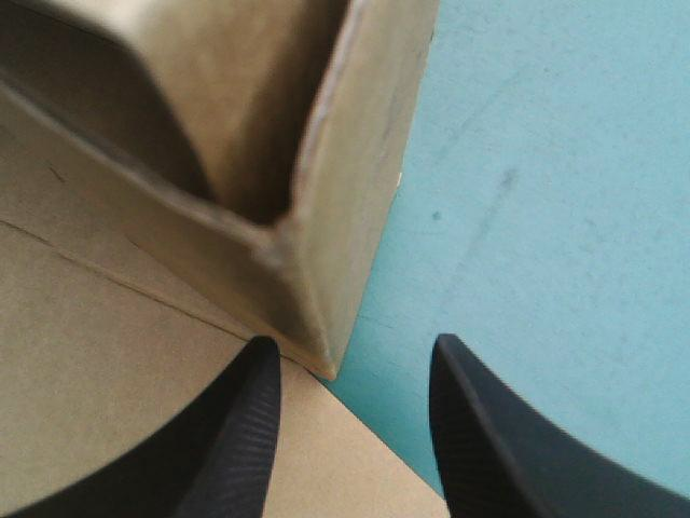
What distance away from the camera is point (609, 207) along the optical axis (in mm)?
239

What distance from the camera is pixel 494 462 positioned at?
0.074 metres

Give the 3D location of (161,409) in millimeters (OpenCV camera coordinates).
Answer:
(-73, 70, 215)

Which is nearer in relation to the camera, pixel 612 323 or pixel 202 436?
pixel 202 436

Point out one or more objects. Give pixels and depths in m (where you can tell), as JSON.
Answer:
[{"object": "lid", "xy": [97, 356], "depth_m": 0.220}, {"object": "narrower strip", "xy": [354, 178]}]

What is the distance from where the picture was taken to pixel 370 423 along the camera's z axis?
21.4 centimetres

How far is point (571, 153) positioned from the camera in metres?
0.245

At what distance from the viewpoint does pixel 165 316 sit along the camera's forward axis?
0.224 m

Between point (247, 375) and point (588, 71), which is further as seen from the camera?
point (588, 71)

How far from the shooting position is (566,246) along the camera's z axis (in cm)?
23.4

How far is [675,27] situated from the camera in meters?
0.262

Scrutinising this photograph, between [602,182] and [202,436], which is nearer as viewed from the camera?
[202,436]

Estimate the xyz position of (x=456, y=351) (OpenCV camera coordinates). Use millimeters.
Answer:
(23, 24, 108)

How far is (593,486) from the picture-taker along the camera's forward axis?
65 mm

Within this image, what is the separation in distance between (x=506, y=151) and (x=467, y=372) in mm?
168

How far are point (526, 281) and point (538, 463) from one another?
0.550ft
